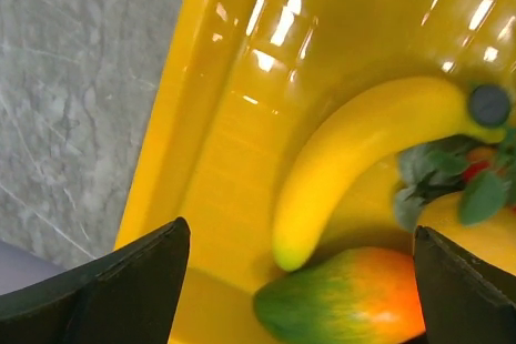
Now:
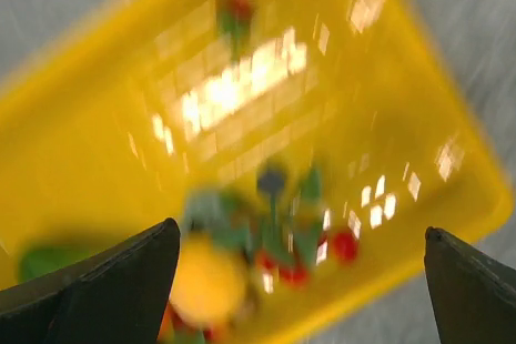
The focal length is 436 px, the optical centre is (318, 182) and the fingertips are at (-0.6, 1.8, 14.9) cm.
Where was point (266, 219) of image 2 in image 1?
[505, 145]
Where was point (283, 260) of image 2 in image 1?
out of view
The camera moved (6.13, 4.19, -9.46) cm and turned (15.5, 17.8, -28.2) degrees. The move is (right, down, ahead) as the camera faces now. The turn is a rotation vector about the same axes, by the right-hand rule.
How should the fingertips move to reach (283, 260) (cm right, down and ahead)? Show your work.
Same point in image 1: out of view, so can't triangulate
Depth ≈ 32.7 cm
Right of the camera = (x − centre x) × depth ÷ focal length = (283 − 318) × 32.7 ÷ 436 = -2.6 cm
Down from the camera = (y − centre y) × depth ÷ focal length = (260 − 182) × 32.7 ÷ 436 = 5.9 cm
Offset = (right, down, depth) − fingertips = (-2.6, 5.9, 32.7) − (-0.6, 1.8, 14.9) = (-2.0, 4.1, 17.8) cm
If I closed now, would that point be between the fingertips? no
